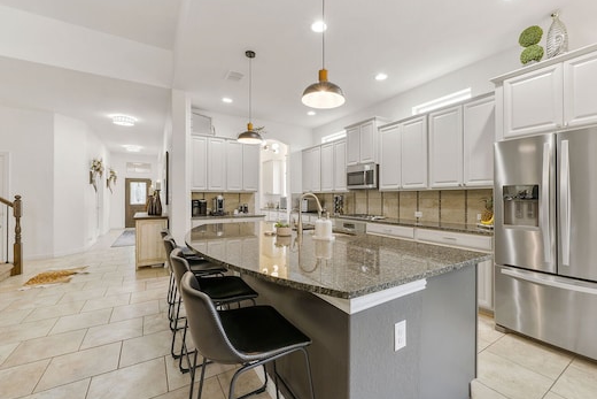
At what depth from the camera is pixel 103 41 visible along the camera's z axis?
3.80 metres

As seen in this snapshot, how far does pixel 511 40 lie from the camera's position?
111 inches

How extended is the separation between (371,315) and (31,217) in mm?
6960

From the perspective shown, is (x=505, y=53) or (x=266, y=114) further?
(x=266, y=114)

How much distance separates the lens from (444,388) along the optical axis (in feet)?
4.95

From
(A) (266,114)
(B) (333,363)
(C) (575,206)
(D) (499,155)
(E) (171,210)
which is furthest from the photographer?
(A) (266,114)

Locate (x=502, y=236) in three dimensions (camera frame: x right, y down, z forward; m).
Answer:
(1.83, 0.33, 2.39)

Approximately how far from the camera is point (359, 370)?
110 centimetres

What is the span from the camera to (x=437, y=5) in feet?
7.71

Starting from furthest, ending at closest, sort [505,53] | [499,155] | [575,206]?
[505,53], [499,155], [575,206]

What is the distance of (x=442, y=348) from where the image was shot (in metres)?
1.47

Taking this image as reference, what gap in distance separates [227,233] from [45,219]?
17.3 feet

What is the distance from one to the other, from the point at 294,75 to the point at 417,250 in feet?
9.88

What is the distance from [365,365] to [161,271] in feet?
14.8

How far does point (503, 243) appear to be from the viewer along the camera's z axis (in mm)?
2386

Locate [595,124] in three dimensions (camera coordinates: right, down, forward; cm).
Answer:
(219, -55, 192)

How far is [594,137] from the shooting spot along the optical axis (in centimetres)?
189

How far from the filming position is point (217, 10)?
8.14 ft

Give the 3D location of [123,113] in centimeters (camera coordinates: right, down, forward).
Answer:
(-345, -172, 567)

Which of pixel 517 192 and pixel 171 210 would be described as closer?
pixel 517 192

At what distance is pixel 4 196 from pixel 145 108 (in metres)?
3.01

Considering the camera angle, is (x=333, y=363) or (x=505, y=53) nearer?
(x=333, y=363)

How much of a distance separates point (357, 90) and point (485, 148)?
82.8 inches
